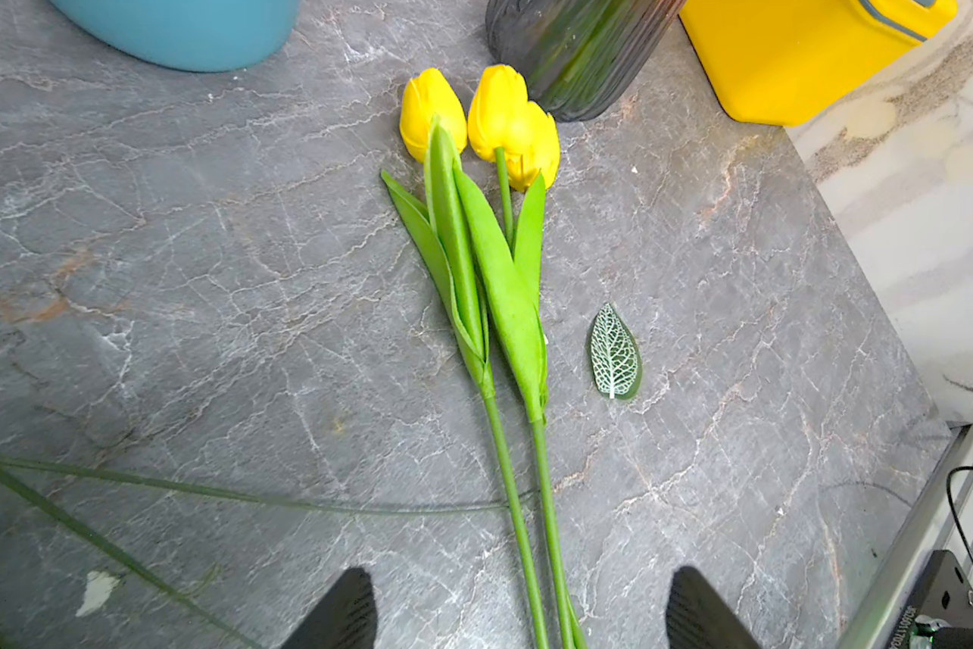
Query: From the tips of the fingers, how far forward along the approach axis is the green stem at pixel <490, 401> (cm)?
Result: Close to 12.4 cm.
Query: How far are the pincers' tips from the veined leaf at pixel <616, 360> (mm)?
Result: 201 mm away.
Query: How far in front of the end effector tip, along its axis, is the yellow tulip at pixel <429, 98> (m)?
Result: About 0.199 m, forward only.
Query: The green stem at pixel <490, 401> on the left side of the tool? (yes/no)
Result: yes
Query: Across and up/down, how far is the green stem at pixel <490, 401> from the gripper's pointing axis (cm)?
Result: The in-plane displacement from the gripper axis to the green stem at pixel <490, 401> amounts to 1.1 cm to the left and 5.1 cm down.
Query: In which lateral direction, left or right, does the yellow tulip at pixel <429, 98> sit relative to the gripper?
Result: Left, judging by the image.
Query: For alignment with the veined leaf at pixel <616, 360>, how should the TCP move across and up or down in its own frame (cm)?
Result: Move 5.8 cm to the right and 6.7 cm down.
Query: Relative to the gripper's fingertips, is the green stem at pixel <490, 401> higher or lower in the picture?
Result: In the picture, the green stem at pixel <490, 401> appears higher than the gripper's fingertips.
